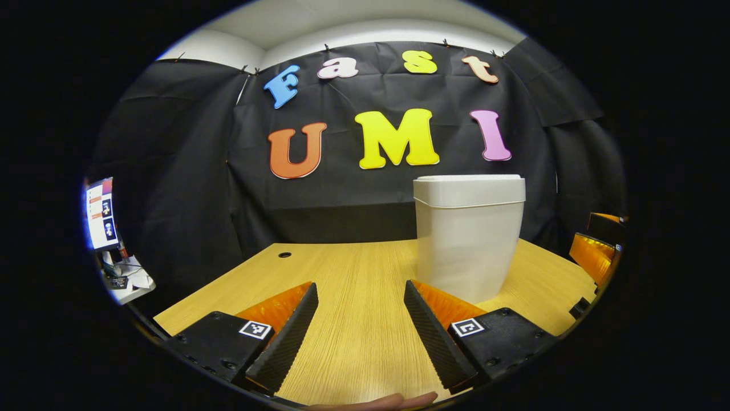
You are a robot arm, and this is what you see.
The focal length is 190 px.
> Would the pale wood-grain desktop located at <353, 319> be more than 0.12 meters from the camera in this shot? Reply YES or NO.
YES
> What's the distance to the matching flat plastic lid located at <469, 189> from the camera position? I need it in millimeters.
About 218 millimeters
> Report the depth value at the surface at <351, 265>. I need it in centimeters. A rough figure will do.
About 53 centimeters
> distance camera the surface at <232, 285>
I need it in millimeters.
About 372 millimeters
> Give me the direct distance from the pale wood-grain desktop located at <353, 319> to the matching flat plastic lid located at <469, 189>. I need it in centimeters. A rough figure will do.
About 32 centimeters
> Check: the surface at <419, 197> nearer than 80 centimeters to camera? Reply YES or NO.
YES
